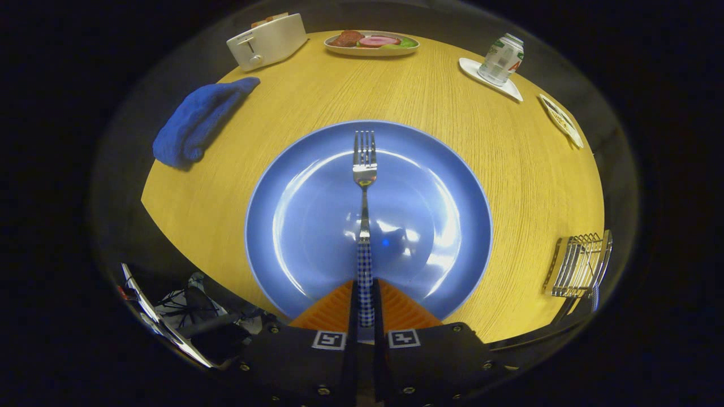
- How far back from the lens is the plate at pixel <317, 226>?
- approx. 15.1 centimeters
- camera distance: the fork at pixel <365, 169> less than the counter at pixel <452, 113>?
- yes
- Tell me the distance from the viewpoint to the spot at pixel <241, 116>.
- approx. 19.3 centimeters
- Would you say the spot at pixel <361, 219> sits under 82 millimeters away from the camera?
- no
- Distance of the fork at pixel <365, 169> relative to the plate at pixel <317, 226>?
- approx. 6.9 centimeters
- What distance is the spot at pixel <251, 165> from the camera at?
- approx. 17.3 centimeters
